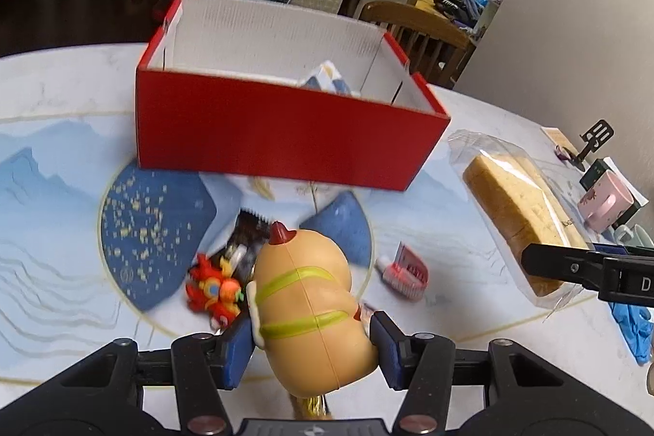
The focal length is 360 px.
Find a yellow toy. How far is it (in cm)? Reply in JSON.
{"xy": [309, 314], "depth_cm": 12.9}
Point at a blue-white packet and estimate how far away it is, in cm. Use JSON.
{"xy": [328, 78], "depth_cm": 36.7}
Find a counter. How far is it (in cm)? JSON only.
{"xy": [27, 181], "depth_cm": 25.9}
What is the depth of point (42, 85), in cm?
34.0
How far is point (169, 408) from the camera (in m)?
0.199
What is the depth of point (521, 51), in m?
0.890
